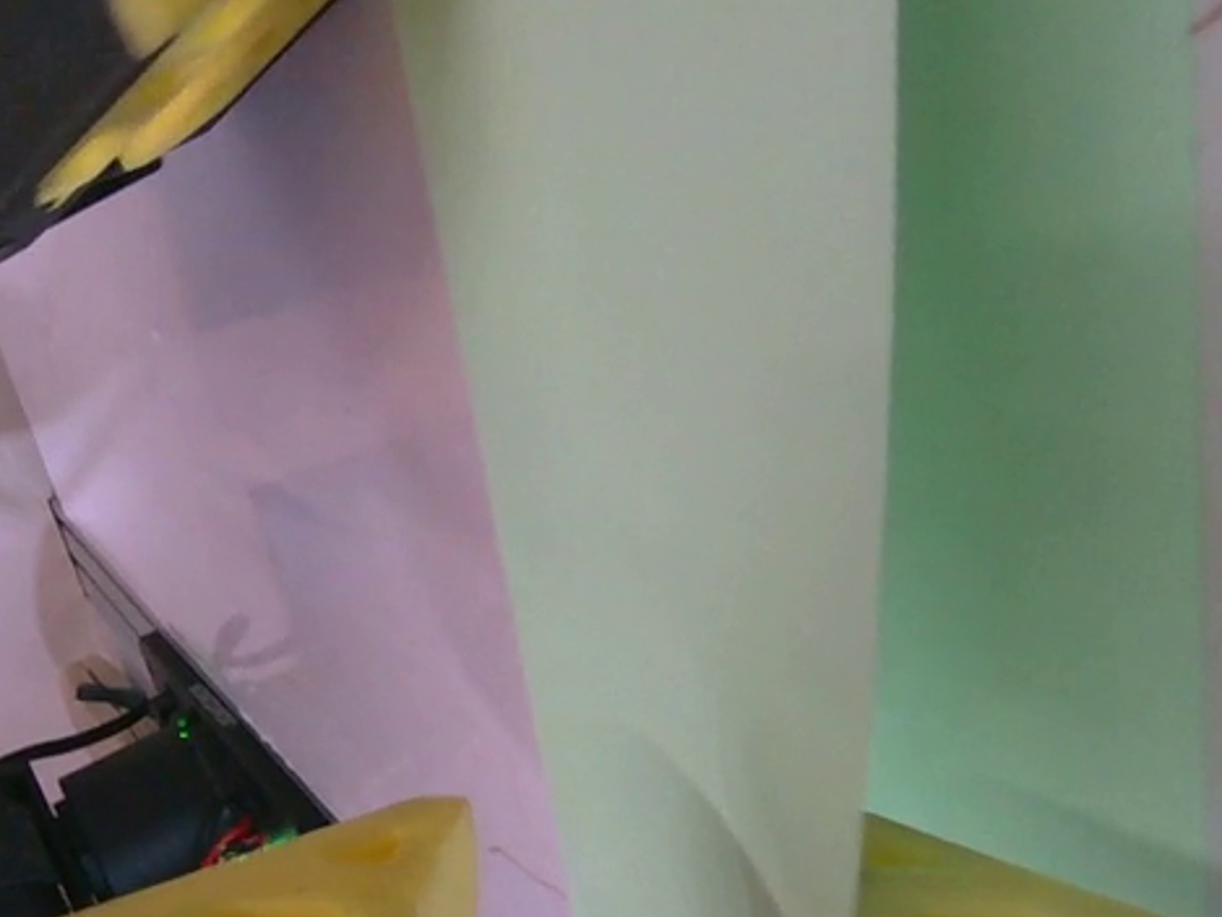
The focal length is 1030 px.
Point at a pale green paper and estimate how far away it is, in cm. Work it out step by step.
Location: (1043, 608)
Edges: (894, 380), (1199, 386)
Apparent size = sqrt((1199 - 894)^2 + (386 - 380)^2) = 305 px
Real size: about 2.6 cm
Distance from the camera = focal length * real size / apparent size = 1030 * 2.6 / 305 = 8.8 cm
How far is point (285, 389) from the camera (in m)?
0.226
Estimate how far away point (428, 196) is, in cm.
14.5
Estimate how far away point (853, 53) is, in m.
0.084
